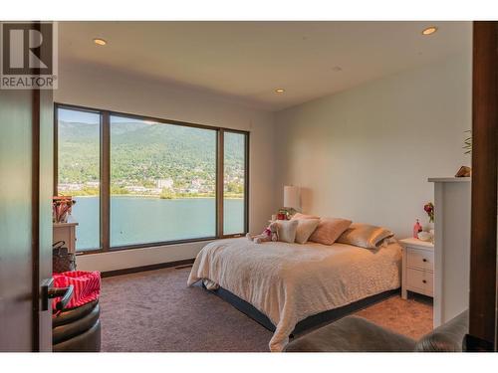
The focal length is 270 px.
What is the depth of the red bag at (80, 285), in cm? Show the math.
Edge pixels: (52, 284), (101, 284)
Real span ≈ 30.1 cm
Apparent span = 101 - 52 = 49 px
Distance = focal length · real span / apparent span = 270 · 30.1 / 49 = 165.9 cm
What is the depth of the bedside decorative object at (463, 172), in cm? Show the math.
Edge pixels: (454, 175), (470, 175)
Real span ≈ 10.4 cm
Apparent span = 470 - 454 = 16 px
Distance = focal length · real span / apparent span = 270 · 10.4 / 16 = 175.5 cm
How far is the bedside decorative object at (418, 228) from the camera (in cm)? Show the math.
Edge pixels: (418, 219), (417, 238)
Real span ≈ 23.7 cm
Apparent span = √((418 - 417)² + (238 - 219)²) = 19 px
Distance = focal length · real span / apparent span = 270 · 23.7 / 19 = 336.8 cm
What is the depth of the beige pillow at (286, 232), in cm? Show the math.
Edge pixels: (287, 220), (287, 242)
Real span ≈ 28.6 cm
Apparent span = 242 - 220 = 22 px
Distance = focal length · real span / apparent span = 270 · 28.6 / 22 = 351.0 cm
